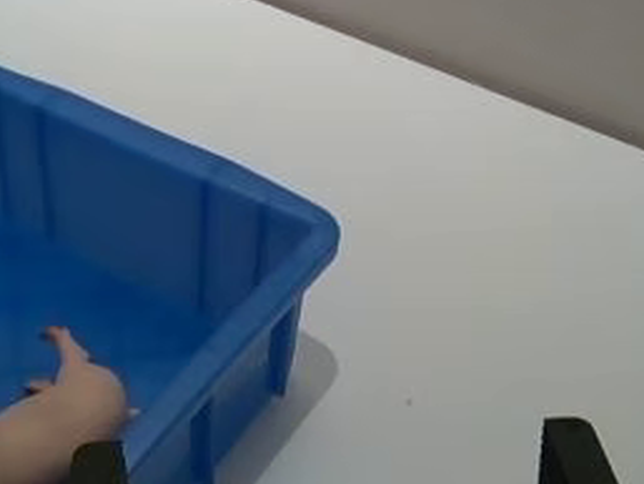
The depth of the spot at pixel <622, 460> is 36.2 cm.
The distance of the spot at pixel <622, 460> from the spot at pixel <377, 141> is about 20.1 cm.
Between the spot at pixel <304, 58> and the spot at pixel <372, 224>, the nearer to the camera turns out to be the spot at pixel <372, 224>.
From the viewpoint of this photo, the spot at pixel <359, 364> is 38.1 cm away.
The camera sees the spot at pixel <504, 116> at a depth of 52.3 cm.
